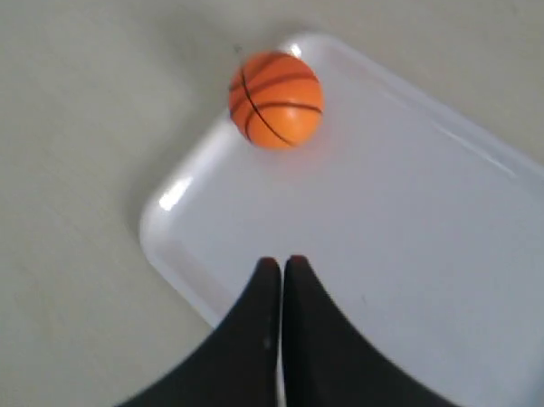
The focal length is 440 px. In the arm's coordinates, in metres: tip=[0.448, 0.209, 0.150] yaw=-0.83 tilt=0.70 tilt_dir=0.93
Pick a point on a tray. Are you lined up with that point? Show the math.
Tray: at (405, 208)
Going straight down, the gripper lands at: (319, 310)
Offset right in the image ≈ 0.054 m
Offset up in the image ≈ 0.062 m
Image right, in the arm's axes = (cos(yaw), sin(yaw)) = (cos(-0.83), sin(-0.83)) = (0.675, -0.738)
Image up, in the arm's axes = (-sin(yaw), cos(yaw)) = (0.738, 0.675)
Move = offset right × image right + offset up × image up = 0.054 × (0.675, -0.738) + 0.062 × (0.738, 0.675) = (0.082, 0.002) m
Target = tip + move = (0.448, 0.209) + (0.082, 0.002) = (0.530, 0.211) m
Distance to move = √(0.082² + 0.002²) = 0.082 m
Lined up (within 0.02 m)? 0.082 ≥ 0.02, so no
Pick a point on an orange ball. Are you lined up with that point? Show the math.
Orange ball: at (275, 98)
Going straight down, the gripper lands at: (319, 310)
Offset right in the image ≈ -0.019 m
Offset up in the image ≈ 0.112 m
Image right, in the arm's axes = (cos(yaw), sin(yaw)) = (cos(-0.83), sin(-0.83)) = (0.675, -0.738)
Image up, in the arm's axes = (-sin(yaw), cos(yaw)) = (0.738, 0.675)
Move = offset right × image right + offset up × image up = -0.019 × (0.675, -0.738) + 0.112 × (0.738, 0.675) = (0.070, 0.090) m
Target = tip + move = (0.448, 0.209) + (0.070, 0.090) = (0.518, 0.299) m
Distance to move = √(0.070² + 0.090²) = 0.114 m
Lined up (within 0.02 m)? 0.114 ≥ 0.02, so no
